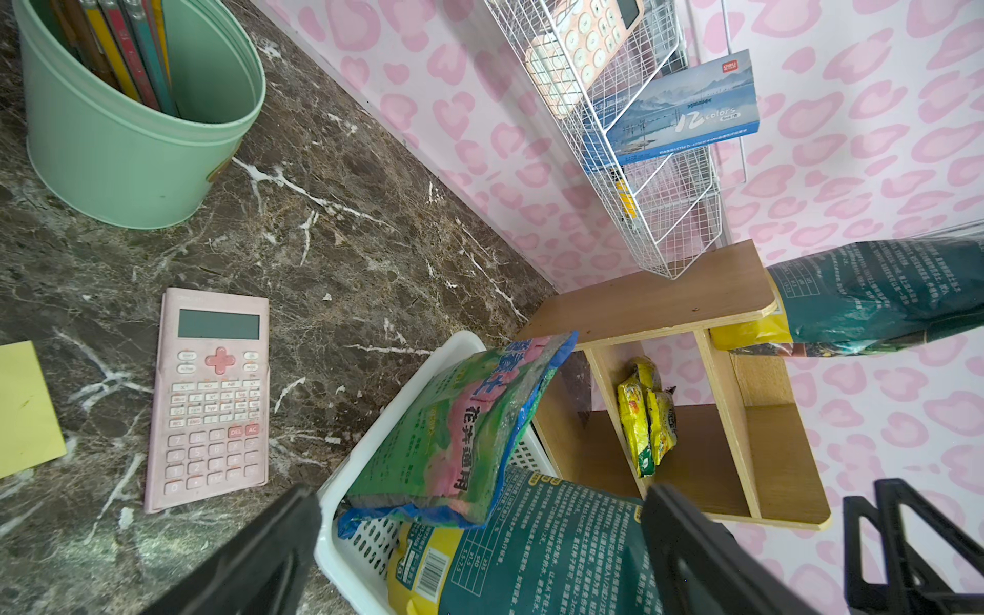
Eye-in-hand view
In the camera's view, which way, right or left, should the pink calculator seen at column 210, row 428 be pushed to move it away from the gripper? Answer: left
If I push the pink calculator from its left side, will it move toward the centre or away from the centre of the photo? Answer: toward the centre
